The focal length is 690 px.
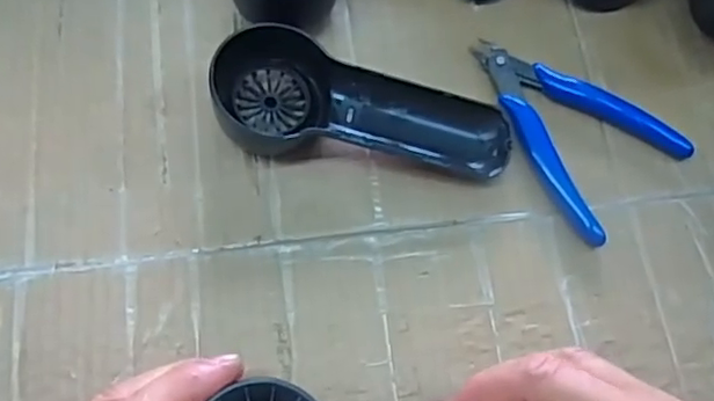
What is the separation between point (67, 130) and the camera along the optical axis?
35.7 cm

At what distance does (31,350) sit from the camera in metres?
0.317

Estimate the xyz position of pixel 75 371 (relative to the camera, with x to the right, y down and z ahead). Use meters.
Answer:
(-0.129, 0.079, 0.316)

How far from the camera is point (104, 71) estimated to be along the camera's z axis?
369 mm

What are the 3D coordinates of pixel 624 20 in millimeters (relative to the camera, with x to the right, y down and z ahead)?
(153, -103, 392)

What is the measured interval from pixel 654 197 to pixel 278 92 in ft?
0.666

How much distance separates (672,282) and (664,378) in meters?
0.048

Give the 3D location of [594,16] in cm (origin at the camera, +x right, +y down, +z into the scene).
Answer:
(13.6, -10.5, 39.3)

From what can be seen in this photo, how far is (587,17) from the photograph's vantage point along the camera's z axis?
0.393m

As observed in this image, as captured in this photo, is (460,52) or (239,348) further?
(460,52)

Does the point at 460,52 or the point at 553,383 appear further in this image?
the point at 460,52

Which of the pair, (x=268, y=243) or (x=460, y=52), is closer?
(x=268, y=243)

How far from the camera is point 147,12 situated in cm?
38.5

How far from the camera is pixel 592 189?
356 mm

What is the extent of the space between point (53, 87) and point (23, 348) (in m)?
0.137

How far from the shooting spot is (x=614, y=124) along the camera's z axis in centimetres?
36.8

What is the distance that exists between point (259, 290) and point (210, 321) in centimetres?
2.7

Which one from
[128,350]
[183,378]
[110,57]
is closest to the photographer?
[183,378]

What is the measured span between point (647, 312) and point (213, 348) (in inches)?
8.24

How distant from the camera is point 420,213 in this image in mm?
348

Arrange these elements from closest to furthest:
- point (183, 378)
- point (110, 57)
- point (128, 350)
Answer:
point (183, 378)
point (128, 350)
point (110, 57)

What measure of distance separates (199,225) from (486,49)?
0.593 feet

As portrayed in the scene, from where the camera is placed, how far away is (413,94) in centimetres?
35.8
